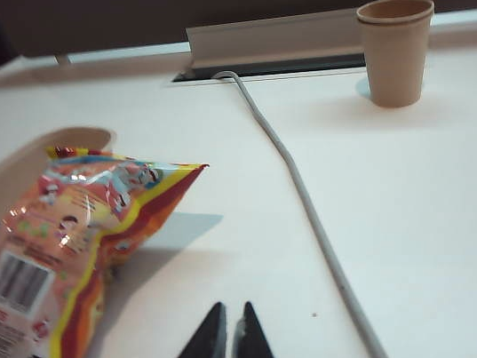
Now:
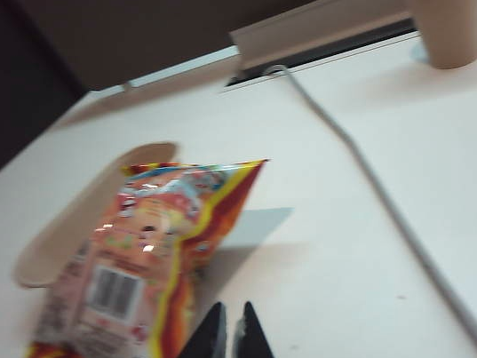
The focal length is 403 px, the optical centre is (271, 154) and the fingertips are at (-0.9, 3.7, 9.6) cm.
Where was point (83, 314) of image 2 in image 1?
out of view
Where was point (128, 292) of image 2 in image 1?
[35, 284]
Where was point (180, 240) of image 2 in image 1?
[101, 235]
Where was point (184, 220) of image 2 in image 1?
[109, 215]
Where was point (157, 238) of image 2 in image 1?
[77, 230]
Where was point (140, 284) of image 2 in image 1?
[50, 277]
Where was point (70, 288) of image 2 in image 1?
out of view
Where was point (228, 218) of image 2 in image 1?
[157, 219]
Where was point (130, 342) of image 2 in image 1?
[28, 338]
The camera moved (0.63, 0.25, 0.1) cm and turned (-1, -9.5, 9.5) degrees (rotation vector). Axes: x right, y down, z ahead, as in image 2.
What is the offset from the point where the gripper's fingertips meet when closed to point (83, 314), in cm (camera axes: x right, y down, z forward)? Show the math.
In image 1: out of view, so can't triangulate
Depth ≈ 23.9 cm
Right of the camera = (x − centre x) × depth ÷ focal length = (83 − 271) × 23.9 ÷ 403 = -11.1 cm
Down from the camera = (y − centre y) × depth ÷ focal length = (314 − 154) × 23.9 ÷ 403 = 9.5 cm
Offset = (right, down, depth) − fingertips = (-11.1, 9.5, 23.9) − (-0.9, 3.7, 9.6) = (-10.2, 5.8, 14.3) cm
Is that point where the fingertips would close? no
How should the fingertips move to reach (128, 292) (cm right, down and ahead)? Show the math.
In image 1: (35, 284)
Lens distortion: small
Without the rotation = (35, 284) rotated by (1, 9.5, -9.5) degrees = (140, 296)
Parallax in x = 140 − 128 = 12 px
Pixels from centre = 140 − 271 = -131 px
Depth = (focal length × move right − pixels from centre × move ahead) ÷ parallax = (403 × 0.63 − (-131) × 0.1) ÷ 12 = (253.89 − (-13.1)) ÷ 12 = 266.99 ÷ 12 = 22.2 cm
Right of the camera = (x − centre x) × depth ÷ focal length = (128 − 271) × 22.2 ÷ 403 = -7.9 cm
Down from the camera = (y − centre y) × depth ÷ focal length = (292 − 154) × 22.2 ÷ 403 = 7.6 cm
Offset = (right, down, depth) − fingertips = (-7.9, 7.6, 22.2) − (-0.9, 3.7, 9.6) = (-7.0, 3.9, 12.6) cm
Is that point where the fingertips would close? no
